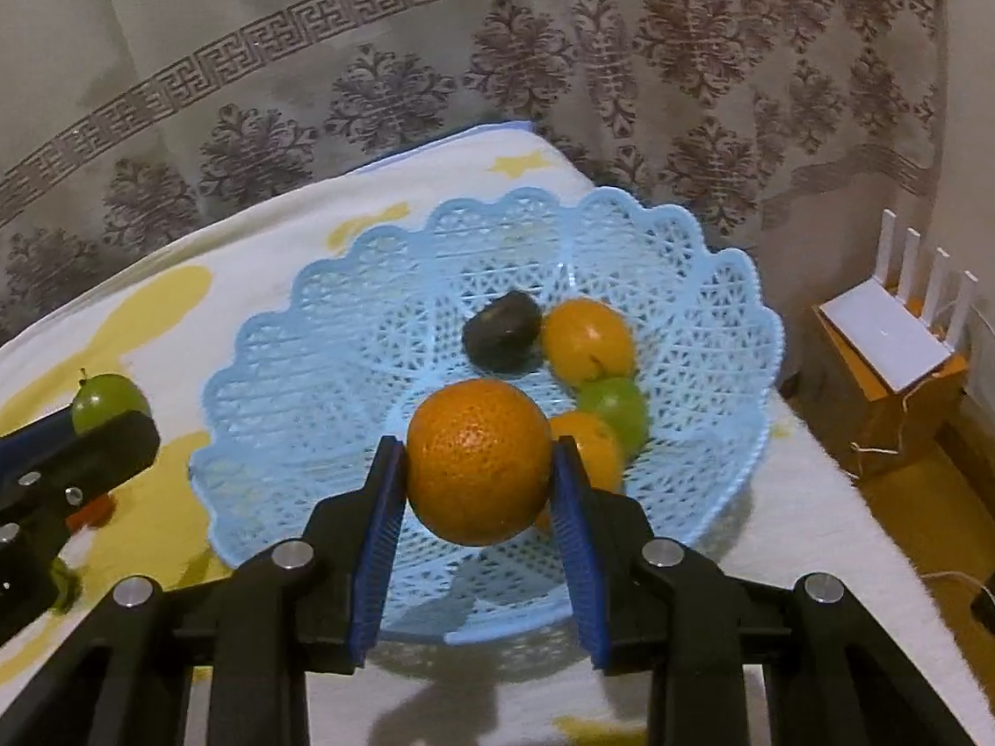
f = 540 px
<question>A shout from the camera bounces off each object. Which of the orange @ (476, 441) or the green fruit @ (612, 398) sends its echo back quicker?</question>
<answer>the orange</answer>
<question>Is the light blue basket @ (329, 374) closer to the right or left edge of the photo?</question>
<answer>left</answer>
<question>If this photo were printed on thin paper and viewed from the front, which side would the light blue basket @ (329, 374) be on, left or right?</question>
<answer>left</answer>
